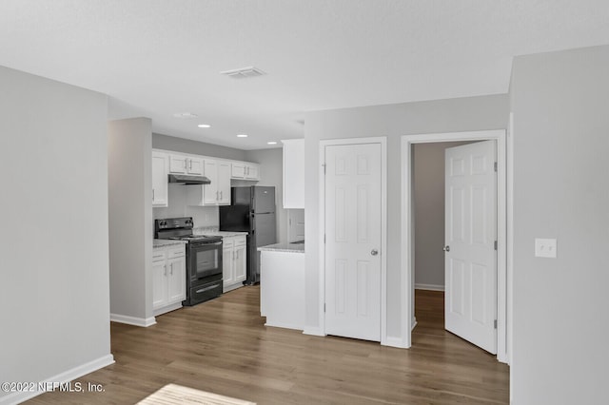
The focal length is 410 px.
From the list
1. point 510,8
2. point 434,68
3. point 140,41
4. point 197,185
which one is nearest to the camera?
point 510,8

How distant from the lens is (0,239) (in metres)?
3.00

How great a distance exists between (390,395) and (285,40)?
105 inches

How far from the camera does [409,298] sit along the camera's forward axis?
14.0ft

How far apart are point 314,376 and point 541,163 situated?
244 cm

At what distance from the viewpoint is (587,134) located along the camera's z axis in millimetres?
2699

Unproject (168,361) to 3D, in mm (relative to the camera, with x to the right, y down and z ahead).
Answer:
(-1268, 1491, 3852)

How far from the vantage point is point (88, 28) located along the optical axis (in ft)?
7.80

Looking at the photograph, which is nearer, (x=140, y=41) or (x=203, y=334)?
(x=140, y=41)

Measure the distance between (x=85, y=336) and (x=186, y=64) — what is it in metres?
2.52

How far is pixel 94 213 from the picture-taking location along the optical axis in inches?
149

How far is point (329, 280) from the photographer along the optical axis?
455 cm

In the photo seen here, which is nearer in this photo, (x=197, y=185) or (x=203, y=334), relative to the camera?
(x=203, y=334)

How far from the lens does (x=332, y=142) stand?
450cm

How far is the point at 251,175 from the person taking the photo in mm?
7883

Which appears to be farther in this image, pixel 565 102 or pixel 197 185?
pixel 197 185

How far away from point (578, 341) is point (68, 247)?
392cm

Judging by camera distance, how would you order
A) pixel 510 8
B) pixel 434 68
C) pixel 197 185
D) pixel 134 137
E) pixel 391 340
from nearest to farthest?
pixel 510 8 → pixel 434 68 → pixel 391 340 → pixel 134 137 → pixel 197 185

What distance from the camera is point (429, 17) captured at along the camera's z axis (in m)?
2.24

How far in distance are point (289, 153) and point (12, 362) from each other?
10.9 feet

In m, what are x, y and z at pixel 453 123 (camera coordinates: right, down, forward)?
(1.44, -0.77, 3.99)

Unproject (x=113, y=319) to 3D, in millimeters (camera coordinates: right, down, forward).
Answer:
(-2402, 1479, 5184)

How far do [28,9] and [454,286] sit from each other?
14.4 feet
